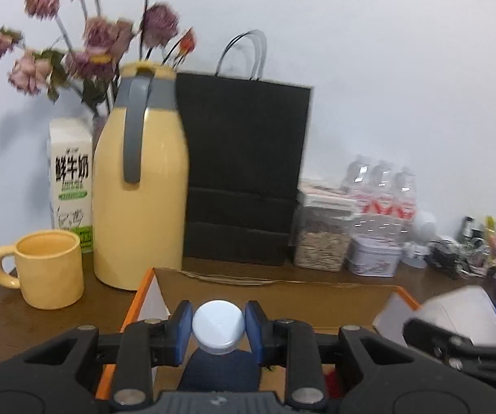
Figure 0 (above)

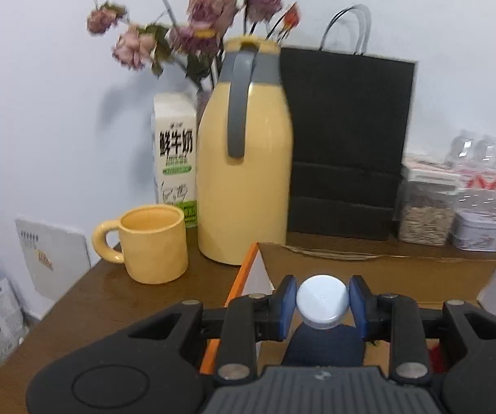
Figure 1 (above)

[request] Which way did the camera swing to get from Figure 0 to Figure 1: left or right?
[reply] left
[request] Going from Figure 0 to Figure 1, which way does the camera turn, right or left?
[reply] left
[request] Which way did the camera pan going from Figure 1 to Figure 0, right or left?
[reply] right
